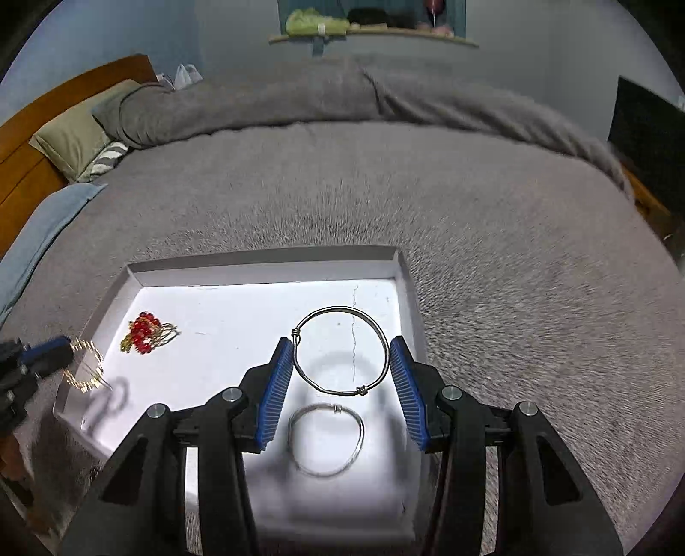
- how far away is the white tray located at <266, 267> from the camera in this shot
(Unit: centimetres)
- 21.5 cm
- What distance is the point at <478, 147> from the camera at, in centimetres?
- 40.8 cm
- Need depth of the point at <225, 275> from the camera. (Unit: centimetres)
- 22.3 cm
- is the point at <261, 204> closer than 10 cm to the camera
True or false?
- False
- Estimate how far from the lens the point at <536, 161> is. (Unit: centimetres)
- 37.8 cm
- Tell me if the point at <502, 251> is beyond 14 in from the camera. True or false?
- False
